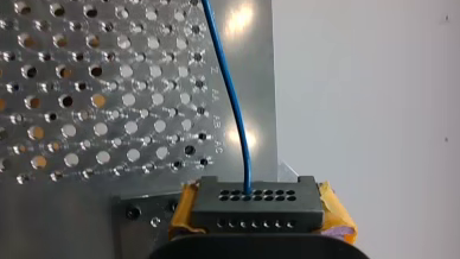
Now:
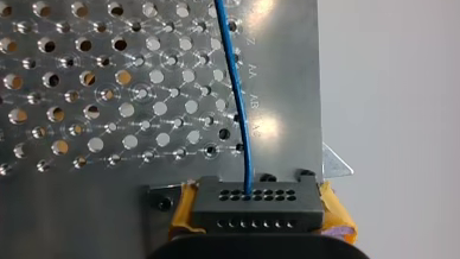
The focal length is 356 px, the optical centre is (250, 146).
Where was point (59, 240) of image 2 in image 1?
[36, 246]
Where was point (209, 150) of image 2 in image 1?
[175, 164]
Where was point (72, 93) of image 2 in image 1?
[51, 114]
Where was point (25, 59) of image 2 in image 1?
[9, 84]
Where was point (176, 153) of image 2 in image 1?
[145, 167]
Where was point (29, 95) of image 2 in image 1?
[11, 116]
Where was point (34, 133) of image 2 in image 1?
[16, 149]
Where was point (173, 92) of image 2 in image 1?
[143, 113]
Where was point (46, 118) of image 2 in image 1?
[27, 136]
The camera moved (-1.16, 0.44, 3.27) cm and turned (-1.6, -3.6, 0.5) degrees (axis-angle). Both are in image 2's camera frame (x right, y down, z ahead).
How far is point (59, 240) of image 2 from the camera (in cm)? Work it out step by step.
In image 1: (36, 246)
Lens distortion: small
With the camera's turn undone = (36, 246) rotated by (1.6, 3.6, -0.5) degrees = (68, 234)
Disparity in x = 68 − 59 = 9 px, too small to triangulate
Depth ≈ 22.0 cm
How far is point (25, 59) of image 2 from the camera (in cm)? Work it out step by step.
In image 1: (9, 84)
Lens distortion: small
With the camera's turn undone = (9, 84) rotated by (1.6, 3.6, -0.5) degrees = (39, 78)
Disparity in y = 78 − 59 = 19 px
Pixels from centre = 78 − 146 = -68 px
Depth = (focal length × move down − pixels from centre × move ahead) / disparity = (356 × 0.44 − (-68) × 3.27) / 19 = (156.64 − (-222.36)) / 19 = 379 / 19 = 19.9 cm
